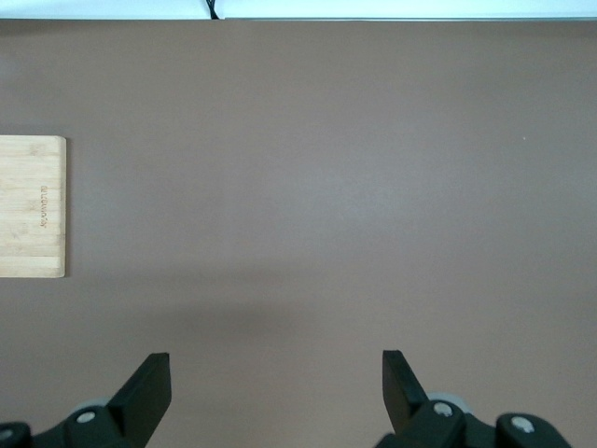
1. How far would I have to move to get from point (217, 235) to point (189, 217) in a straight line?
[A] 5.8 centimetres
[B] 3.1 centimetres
[A] 5.8 centimetres
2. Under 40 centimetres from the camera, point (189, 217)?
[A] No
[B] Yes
[A] No
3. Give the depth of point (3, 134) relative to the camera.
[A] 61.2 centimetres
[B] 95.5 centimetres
[A] 61.2 centimetres
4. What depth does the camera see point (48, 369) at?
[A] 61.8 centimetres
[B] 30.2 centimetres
[A] 61.8 centimetres
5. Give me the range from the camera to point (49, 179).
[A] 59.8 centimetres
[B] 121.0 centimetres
[A] 59.8 centimetres
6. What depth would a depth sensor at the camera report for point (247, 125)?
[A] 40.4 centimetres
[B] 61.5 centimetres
[B] 61.5 centimetres
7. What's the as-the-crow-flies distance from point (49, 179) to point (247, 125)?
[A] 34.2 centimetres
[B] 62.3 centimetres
[A] 34.2 centimetres
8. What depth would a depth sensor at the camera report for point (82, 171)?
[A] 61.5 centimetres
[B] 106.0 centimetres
[A] 61.5 centimetres
